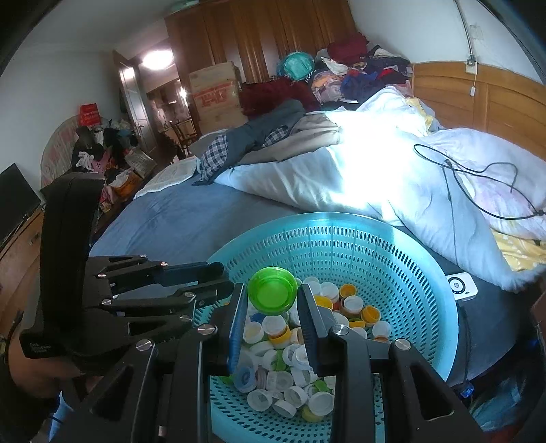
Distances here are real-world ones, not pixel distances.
How far from the point at (225, 212) is the point at (168, 120)? Tell me briefly.
Estimated: 4123 millimeters.

Check whether the distance from the camera to the point at (374, 172) is below 300 millimeters. (Y/N)
N

Tell me the distance from the viewpoint to the point at (348, 205). Tell me briefly.
Depth: 498 millimeters.

Does the camera see the point at (253, 153) at a greater distance than the point at (168, 120)? (Y/N)
N

Estimate the camera's range to the point at (225, 212). Answer in a sentence.
It's about 665 millimeters away.

How far back from the lens is the point at (187, 181)? Answer in a sentence.
Its depth is about 1020 millimeters.

the depth at the point at (362, 113)? Tell me briefly.
Around 946 millimeters.

